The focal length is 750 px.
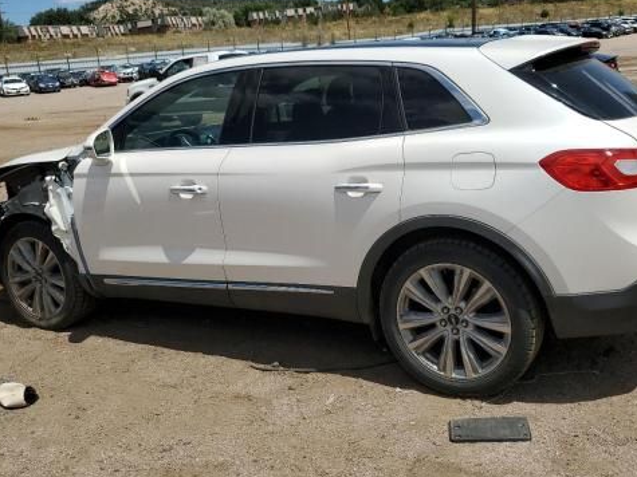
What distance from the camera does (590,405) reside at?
143 inches

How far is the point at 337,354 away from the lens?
14.7 ft

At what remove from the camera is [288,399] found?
399cm

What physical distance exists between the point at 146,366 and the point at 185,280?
0.58 meters

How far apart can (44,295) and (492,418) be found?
127 inches

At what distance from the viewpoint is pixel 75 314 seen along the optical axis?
5.16 m

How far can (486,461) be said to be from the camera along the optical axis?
3234 mm

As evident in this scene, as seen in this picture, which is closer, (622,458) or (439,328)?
(622,458)

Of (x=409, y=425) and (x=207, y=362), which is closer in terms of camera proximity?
(x=409, y=425)

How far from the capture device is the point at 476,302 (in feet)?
11.8

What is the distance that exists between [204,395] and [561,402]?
6.14 ft

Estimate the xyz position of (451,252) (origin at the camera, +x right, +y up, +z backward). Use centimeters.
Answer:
(64, -7, -358)

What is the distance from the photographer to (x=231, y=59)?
4456 mm

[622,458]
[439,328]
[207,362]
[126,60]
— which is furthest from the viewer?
[126,60]

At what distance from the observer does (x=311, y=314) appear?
13.7 ft

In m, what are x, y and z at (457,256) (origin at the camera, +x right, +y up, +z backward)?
(0.67, -0.09, -3.57)

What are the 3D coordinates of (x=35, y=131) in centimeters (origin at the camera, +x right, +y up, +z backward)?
(-912, 345, -2455)

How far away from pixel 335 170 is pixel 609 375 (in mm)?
1797

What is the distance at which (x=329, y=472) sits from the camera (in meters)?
3.30

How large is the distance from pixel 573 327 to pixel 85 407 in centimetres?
258

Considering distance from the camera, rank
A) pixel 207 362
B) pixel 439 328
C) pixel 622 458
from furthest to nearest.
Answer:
pixel 207 362 → pixel 439 328 → pixel 622 458

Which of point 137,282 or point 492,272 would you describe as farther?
point 137,282

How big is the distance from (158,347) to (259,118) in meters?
1.65
